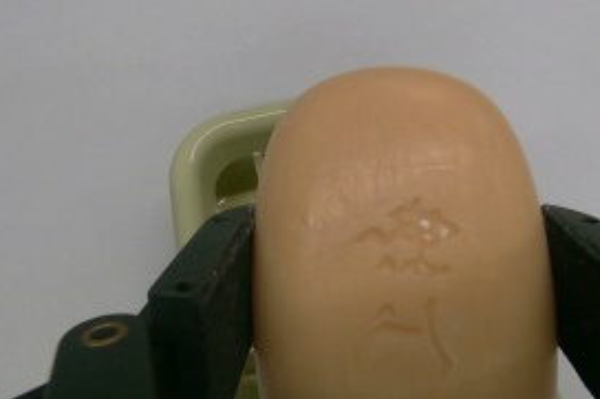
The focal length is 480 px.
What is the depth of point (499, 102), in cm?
18.3
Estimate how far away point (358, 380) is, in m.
0.074
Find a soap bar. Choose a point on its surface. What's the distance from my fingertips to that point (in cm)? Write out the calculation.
Where the fingertips would meet: at (389, 243), depth ≈ 11.4 cm
Soap bar: at (404, 331), depth ≈ 7.5 cm
Forward = object depth - fingertip depth = 7.5 - 11.4 = -3.9 cm
Right of the fingertips ≈ -0.1 cm
Down from the fingertips ≈ 1.1 cm
Total distance = √(forward² + right² + down²) = √((-3.9)² + (-0.1)² + 1.1²) = 4.1 cm
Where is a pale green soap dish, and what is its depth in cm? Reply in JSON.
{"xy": [219, 153], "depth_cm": 14.3}
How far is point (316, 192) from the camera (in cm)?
8.1
